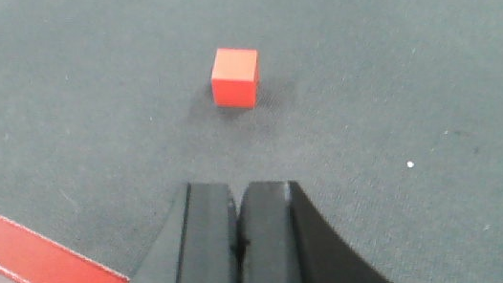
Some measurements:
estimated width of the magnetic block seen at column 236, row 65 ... 1.5 in
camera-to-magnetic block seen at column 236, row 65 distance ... 15.3 in
